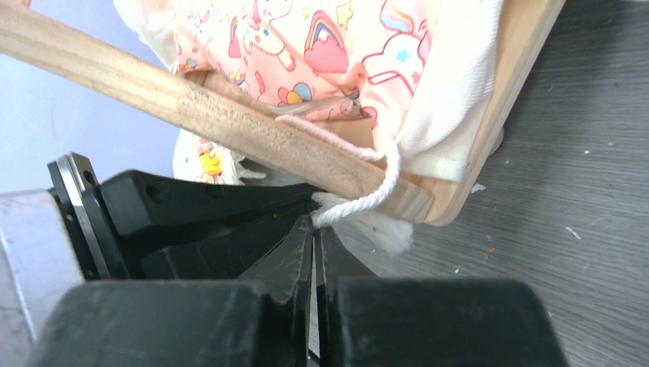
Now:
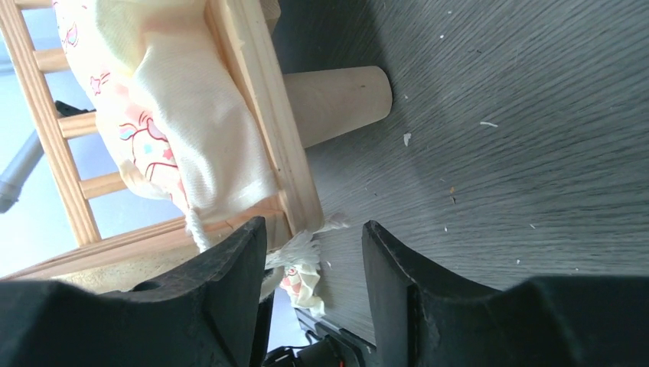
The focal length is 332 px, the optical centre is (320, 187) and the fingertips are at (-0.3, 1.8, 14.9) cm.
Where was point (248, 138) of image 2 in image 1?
[473, 122]
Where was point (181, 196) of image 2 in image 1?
[396, 124]
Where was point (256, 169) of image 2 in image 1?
[460, 152]
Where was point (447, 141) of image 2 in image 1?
[520, 217]
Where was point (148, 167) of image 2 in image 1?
[387, 73]
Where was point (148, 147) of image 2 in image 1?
[405, 55]
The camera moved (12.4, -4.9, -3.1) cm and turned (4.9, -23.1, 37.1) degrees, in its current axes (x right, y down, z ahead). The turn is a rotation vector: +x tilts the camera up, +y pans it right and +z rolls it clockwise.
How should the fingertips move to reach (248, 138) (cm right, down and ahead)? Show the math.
In image 1: (473, 122)
Lens distortion: small
Without the rotation = (473, 122) rotated by (-4.9, 23.1, -37.1) degrees = (573, -12)
Parallax in x = 573 - 248 = 325 px
Pixels from centre = 573 - 320 = 253 px
Depth = (focal length * move right - pixels from centre * move ahead) / parallax = (332 * 12.4 - 253 * (-3.1)) / 325 = (4116.8 - (-784.3)) / 325 = 4901.1 / 325 = 15.1 cm
Right of the camera = (x - centre x) * depth / focal length = (248 - 320) * 15.1 / 332 = -3.3 cm
Down from the camera = (y - centre y) * depth / focal length = (138 - 187) * 15.1 / 332 = -2.2 cm
From the fingertips = (right, down, depth) - fingertips = (-3.3, -2.2, 15.1) - (-0.3, 1.8, 14.9) = (-3.0, -4.0, 0.2) cm
Between the fingers? no
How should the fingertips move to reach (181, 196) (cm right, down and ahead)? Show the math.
In image 1: (396, 124)
Lens distortion: small
Without the rotation = (396, 124) rotated by (-4.9, 23.1, -37.1) degrees = (489, 60)
Parallax in x = 489 - 181 = 308 px
Pixels from centre = 489 - 320 = 169 px
Depth = (focal length * move right - pixels from centre * move ahead) / parallax = (332 * 12.4 - 169 * (-3.1)) / 308 = (4116.8 - (-523.9)) / 308 = 4640.7 / 308 = 15.1 cm
Right of the camera = (x - centre x) * depth / focal length = (181 - 320) * 15.1 / 332 = -6.3 cm
Down from the camera = (y - centre y) * depth / focal length = (196 - 187) * 15.1 / 332 = 0.4 cm
From the fingertips = (right, down, depth) - fingertips = (-6.3, 0.4, 15.1) - (-0.3, 1.8, 14.9) = (-6.0, -1.4, 0.2) cm
Between the fingers? no
